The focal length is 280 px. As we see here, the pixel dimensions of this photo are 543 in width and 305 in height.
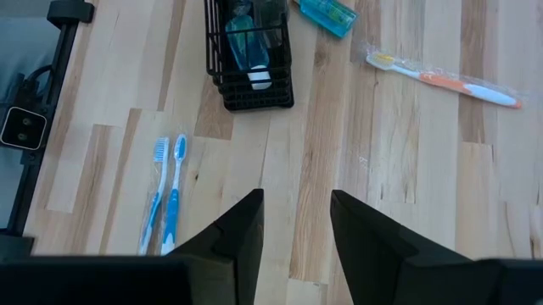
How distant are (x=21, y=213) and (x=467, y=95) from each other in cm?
55.4

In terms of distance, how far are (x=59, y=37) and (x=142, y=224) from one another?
0.279 meters

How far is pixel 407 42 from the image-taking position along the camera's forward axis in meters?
0.337

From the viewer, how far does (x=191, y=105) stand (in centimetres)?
33.9

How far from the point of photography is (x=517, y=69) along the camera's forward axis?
0.324 metres

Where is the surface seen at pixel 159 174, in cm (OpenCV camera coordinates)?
(-13.5, 2.4, 32.7)

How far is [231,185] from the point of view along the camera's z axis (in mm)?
321

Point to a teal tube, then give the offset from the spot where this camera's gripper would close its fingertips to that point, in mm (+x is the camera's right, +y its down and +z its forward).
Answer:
[327, 13], offset (56, -189, 220)

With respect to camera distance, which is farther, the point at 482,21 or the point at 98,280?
the point at 482,21

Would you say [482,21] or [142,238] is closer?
[142,238]

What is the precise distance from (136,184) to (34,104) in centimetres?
15.7

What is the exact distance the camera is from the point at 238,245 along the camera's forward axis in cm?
6.4

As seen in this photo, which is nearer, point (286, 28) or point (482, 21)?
point (286, 28)

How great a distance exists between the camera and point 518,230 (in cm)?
29.6

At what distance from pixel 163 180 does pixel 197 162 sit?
0.044 m

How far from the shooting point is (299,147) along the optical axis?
32.4 centimetres

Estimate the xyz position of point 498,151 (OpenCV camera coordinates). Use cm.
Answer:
(25.9, -0.3, 31.0)

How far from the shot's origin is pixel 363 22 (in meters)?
0.345
